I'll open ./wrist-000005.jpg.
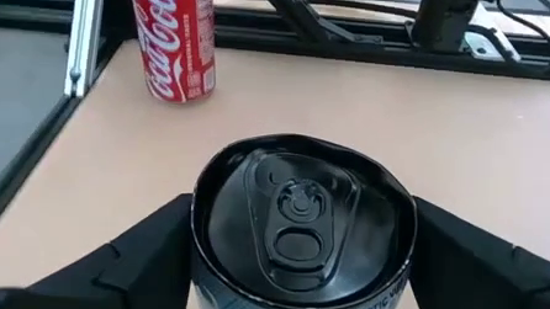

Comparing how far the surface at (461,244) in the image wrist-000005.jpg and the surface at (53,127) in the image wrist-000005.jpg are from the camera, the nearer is the surface at (461,244) in the image wrist-000005.jpg.
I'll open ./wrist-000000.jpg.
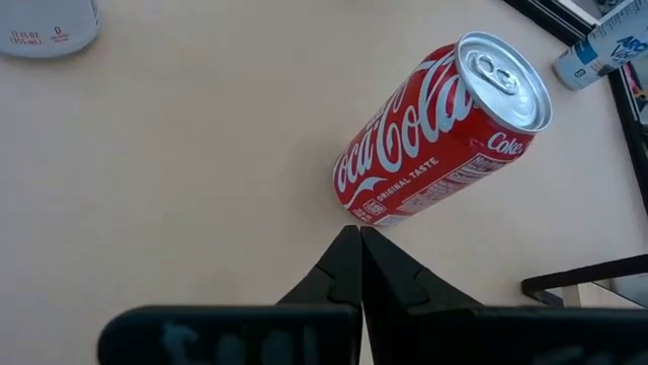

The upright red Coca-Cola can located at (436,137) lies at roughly 147 mm from the camera.
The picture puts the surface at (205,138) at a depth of 210 mm.
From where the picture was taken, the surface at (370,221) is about 222 mm away.
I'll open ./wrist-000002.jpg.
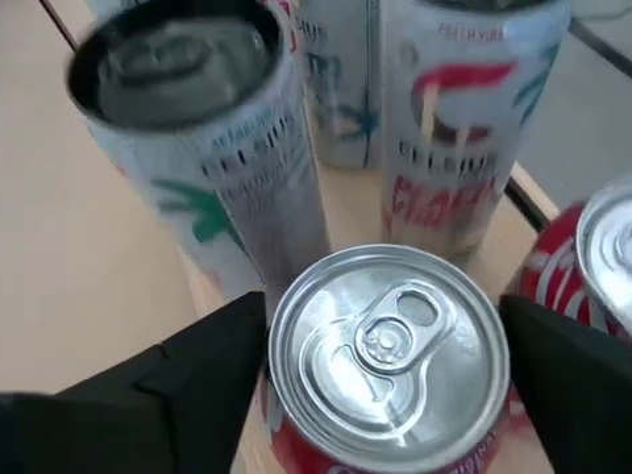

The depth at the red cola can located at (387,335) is 93 mm.
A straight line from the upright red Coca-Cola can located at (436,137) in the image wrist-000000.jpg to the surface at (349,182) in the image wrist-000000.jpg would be 75 mm long.
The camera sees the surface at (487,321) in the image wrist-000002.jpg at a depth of 94 mm.
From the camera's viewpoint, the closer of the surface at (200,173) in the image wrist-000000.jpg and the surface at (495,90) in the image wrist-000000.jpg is the surface at (495,90) in the image wrist-000000.jpg.
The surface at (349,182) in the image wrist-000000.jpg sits 210 mm from the camera.
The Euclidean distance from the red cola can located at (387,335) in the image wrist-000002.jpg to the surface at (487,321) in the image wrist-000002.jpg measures 23 mm.
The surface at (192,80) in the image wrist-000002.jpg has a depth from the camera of 97 mm.
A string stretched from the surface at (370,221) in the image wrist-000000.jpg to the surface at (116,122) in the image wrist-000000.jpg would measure 168 mm.
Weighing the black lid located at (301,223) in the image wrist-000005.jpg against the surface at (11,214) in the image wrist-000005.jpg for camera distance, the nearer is the black lid located at (301,223) in the image wrist-000005.jpg.
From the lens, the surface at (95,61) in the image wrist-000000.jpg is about 201 mm away.
